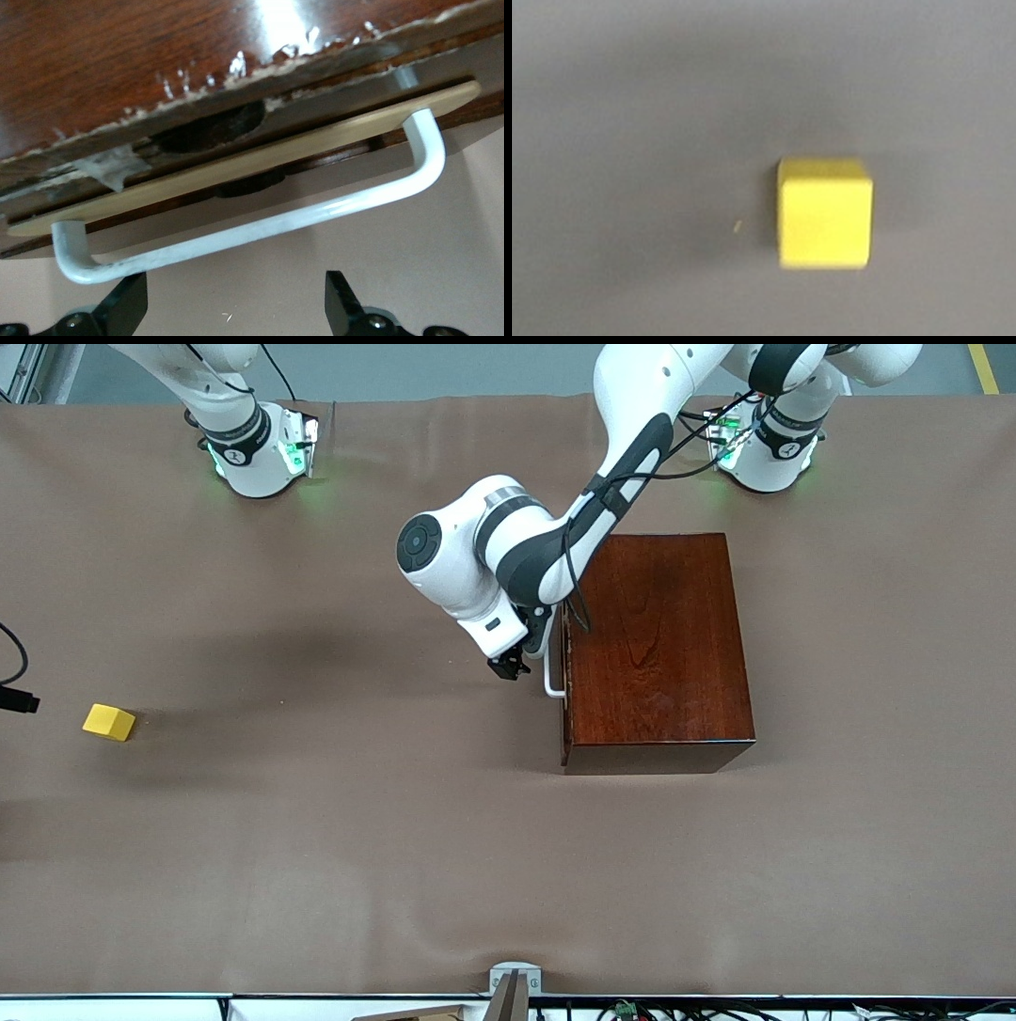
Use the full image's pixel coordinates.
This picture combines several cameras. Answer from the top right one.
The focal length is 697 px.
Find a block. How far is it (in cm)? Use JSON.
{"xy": [826, 212], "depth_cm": 38.9}
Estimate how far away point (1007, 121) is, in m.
0.43
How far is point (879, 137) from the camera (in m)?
0.43
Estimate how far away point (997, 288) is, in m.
0.46
